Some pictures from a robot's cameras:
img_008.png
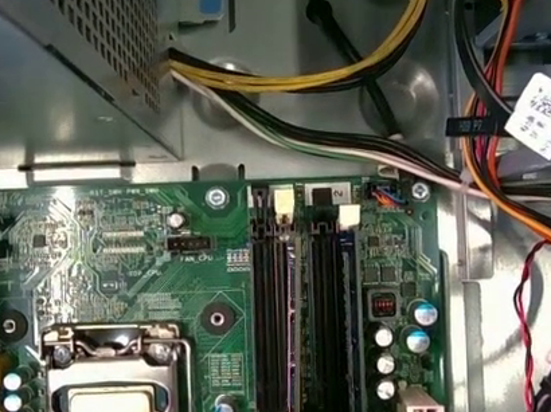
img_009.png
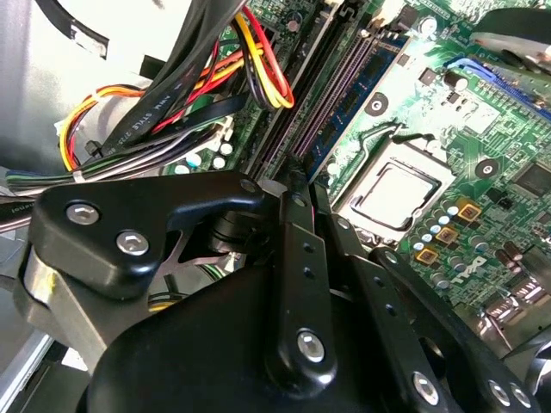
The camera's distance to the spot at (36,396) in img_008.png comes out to 18.3 cm.
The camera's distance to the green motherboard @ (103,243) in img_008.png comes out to 18.9 cm.
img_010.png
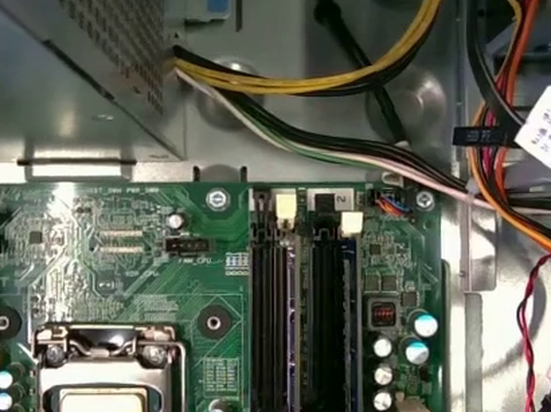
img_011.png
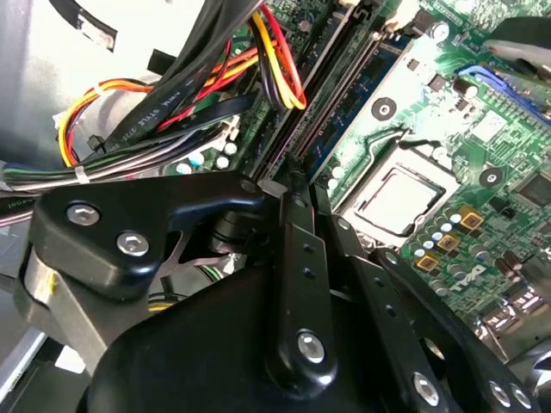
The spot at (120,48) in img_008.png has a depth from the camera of 12.0 cm.
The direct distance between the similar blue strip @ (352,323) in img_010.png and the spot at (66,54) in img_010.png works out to 12.7 cm.
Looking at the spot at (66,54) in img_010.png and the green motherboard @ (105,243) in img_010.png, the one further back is the green motherboard @ (105,243) in img_010.png.
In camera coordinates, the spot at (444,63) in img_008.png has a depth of 20.5 cm.
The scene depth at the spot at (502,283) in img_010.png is 19.9 cm.
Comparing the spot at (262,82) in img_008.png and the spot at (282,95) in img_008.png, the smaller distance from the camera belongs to the spot at (262,82) in img_008.png.
